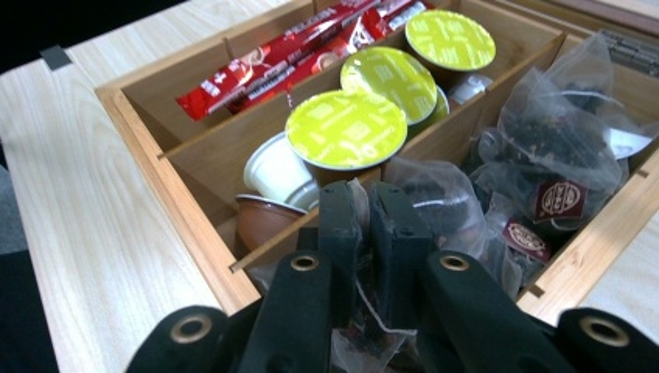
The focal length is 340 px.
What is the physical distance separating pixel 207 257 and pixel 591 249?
0.429 ft

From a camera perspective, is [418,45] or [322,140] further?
[418,45]

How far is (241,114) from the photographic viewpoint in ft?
0.539

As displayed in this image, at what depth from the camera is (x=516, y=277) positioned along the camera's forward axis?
0.112 metres

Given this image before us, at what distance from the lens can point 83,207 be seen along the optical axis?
0.768 feet

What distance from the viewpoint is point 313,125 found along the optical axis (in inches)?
5.80

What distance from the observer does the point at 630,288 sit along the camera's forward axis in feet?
0.574

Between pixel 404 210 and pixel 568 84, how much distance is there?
13.9 centimetres

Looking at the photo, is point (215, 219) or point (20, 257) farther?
point (20, 257)

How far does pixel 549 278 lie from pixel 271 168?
0.125m

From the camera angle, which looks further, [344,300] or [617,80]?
[617,80]

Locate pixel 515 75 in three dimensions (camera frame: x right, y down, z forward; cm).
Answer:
(9.3, -5.6, 16.8)

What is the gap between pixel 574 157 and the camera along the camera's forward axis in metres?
0.143

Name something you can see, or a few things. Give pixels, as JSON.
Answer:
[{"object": "clear tea bag", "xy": [423, 193]}]

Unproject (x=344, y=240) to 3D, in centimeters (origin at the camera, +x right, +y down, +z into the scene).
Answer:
(0.3, 1.2, 7.7)

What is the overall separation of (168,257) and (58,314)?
0.064m

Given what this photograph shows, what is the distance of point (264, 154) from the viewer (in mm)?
172

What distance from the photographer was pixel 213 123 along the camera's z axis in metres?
0.202
